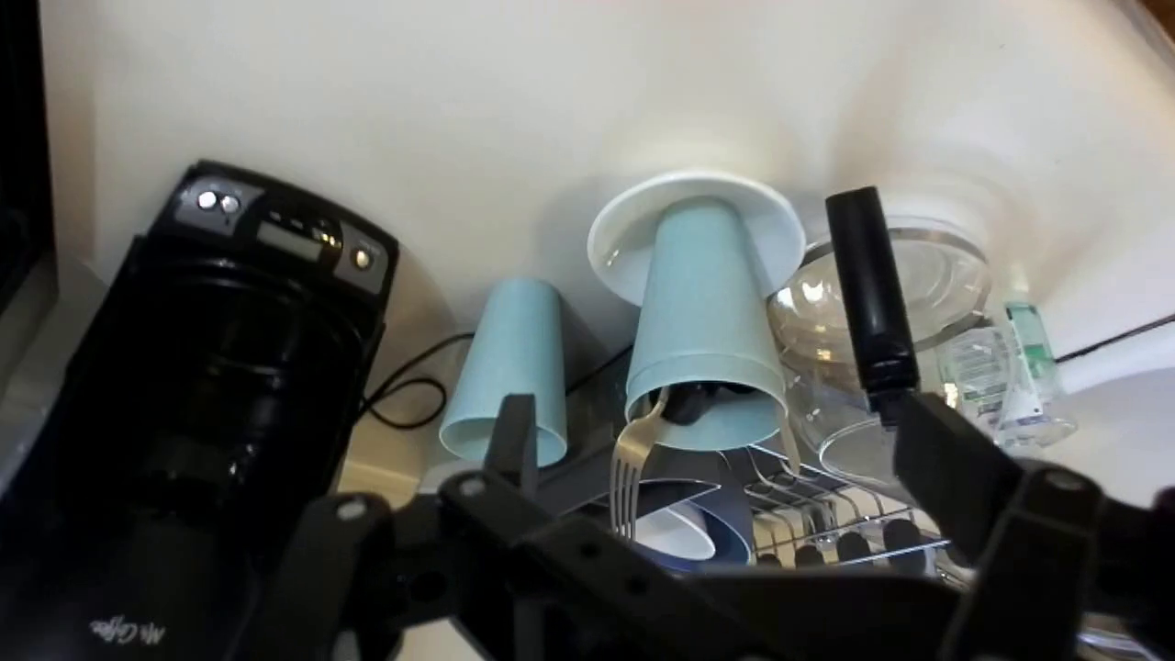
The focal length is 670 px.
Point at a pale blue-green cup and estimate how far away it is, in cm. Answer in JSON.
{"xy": [703, 329], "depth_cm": 35.6}
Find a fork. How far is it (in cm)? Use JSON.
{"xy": [643, 430], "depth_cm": 38.7}
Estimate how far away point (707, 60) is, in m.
0.35
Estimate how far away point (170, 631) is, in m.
0.38
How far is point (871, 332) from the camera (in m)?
0.34
